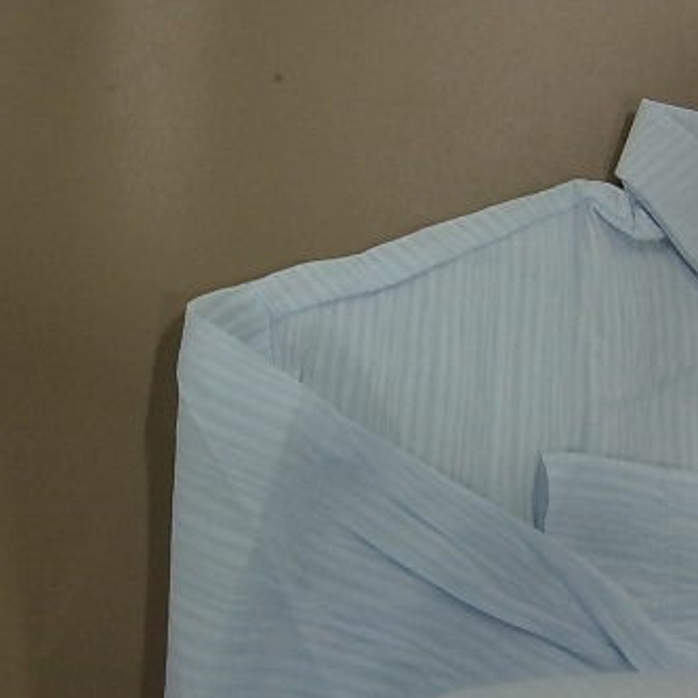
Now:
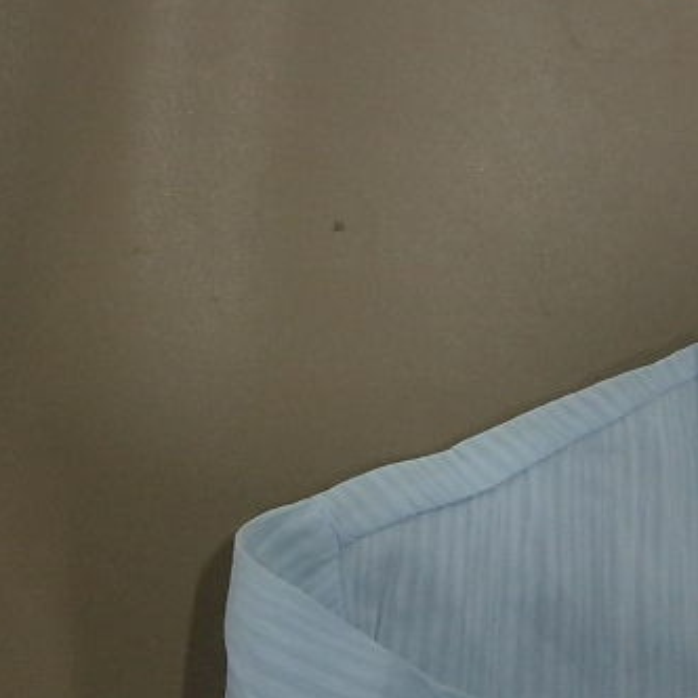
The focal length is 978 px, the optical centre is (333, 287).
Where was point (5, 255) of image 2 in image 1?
[8, 89]
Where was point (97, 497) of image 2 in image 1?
[80, 274]
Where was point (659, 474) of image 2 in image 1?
[537, 281]
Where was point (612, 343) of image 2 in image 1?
[505, 178]
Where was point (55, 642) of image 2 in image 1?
[47, 377]
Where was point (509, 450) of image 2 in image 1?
[413, 257]
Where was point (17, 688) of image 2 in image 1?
[17, 408]
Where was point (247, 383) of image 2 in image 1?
[200, 195]
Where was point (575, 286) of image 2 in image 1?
[475, 132]
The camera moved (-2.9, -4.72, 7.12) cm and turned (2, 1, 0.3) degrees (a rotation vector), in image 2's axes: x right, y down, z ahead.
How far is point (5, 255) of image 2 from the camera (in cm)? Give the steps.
In image 1: (8, 89)
Lens distortion: small
Corrected for the turn = (8, 89) rotated by (-2, -1, -0.3) degrees = (-10, 125)
Parallax in y = 125 − 255 = -130 px
Pixels from centre = 125 − 287 = -162 px
Depth = (focal length × move down − pixels from centre × move ahead) / parallax = (978 × (-4.72) − (-162) × 7.12) / (-130) = (-4616.16 − (-1153.44)) / (-130) = -3462.72 / (-130) = 26.6 cm
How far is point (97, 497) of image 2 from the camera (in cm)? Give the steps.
In image 1: (80, 274)
Lens distortion: small
Corrected for the turn = (80, 274) rotated by (-2, -1, -0.3) degrees = (62, 310)
Parallax in y = 310 − 497 = -187 px
Pixels from centre = 310 − 287 = 23 px
Depth = (focal length × move down − pixels from centre × move ahead) / parallax = (978 × (-4.72) − 23 × 7.12) / (-187) = (-4616.16 − 163.76) / (-187) = -4779.92 / (-187) = 25.6 cm
